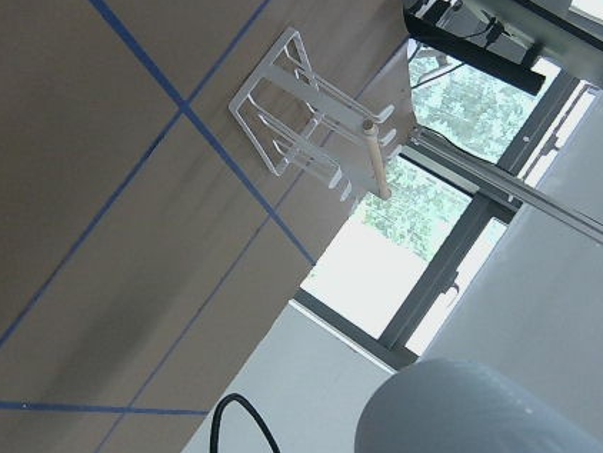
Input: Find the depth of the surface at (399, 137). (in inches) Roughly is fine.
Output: 59 inches
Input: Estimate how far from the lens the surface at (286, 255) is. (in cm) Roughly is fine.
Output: 129 centimeters
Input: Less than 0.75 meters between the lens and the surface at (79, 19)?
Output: yes
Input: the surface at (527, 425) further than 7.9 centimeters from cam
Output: yes
